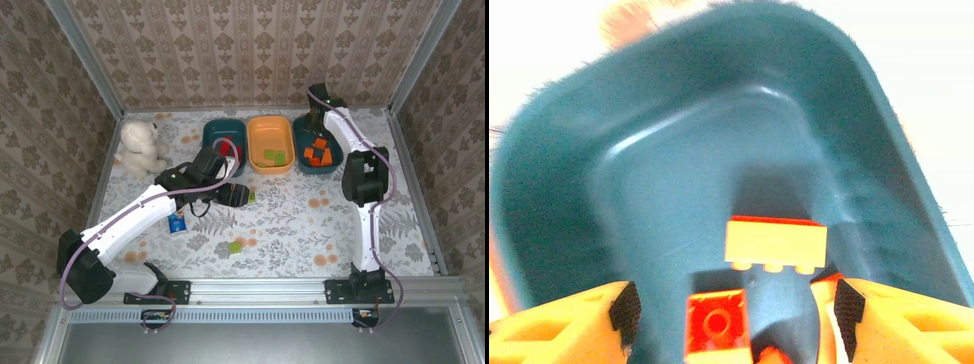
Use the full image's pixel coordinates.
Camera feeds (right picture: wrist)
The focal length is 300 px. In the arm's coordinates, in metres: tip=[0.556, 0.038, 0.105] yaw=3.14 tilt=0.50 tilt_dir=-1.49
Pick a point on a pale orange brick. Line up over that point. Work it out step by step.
Pale orange brick: at (774, 243)
Going straight down, the gripper lands at: (741, 262)
Gap right in the image ≈ 0.016 m
Gap up in the image ≈ 0.009 m
Image right, in the arm's axes = (cos(yaw), sin(yaw)) = (cos(3.14), sin(3.14)) = (-1.000, 0.002)
Image up, in the arm's axes = (-sin(yaw), cos(yaw)) = (-0.002, -1.000)
Move = gap right · image right + gap up · image up = 0.016 · (-1.000, 0.002) + 0.009 · (-0.002, -1.000) = (-0.016, -0.009) m
New position = tip + move = (0.556, 0.038) + (-0.016, -0.009) = (0.540, 0.029) m
Distance to move = √((-0.016)² + (-0.009)²) = 0.018 m
Already lined up (within 0.02 m)? 0.018 < 0.02, so yes
